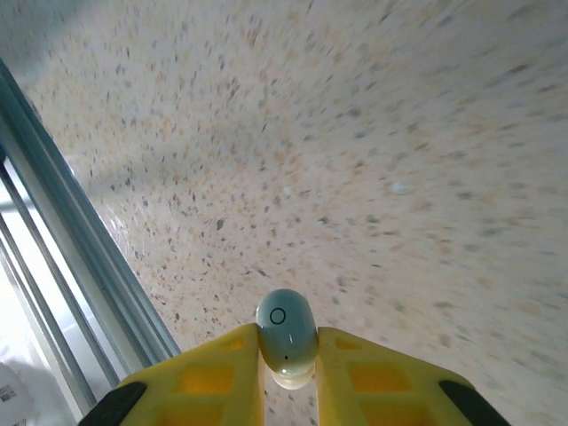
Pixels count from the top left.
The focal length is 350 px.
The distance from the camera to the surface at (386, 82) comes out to 4.5 in.
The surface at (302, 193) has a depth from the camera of 5.2 in.
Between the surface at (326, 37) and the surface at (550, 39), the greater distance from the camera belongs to the surface at (326, 37).
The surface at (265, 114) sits 5.4 in from the camera.
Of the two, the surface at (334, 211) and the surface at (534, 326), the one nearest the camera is the surface at (534, 326).
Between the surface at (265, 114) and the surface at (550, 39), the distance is 3.6 in.
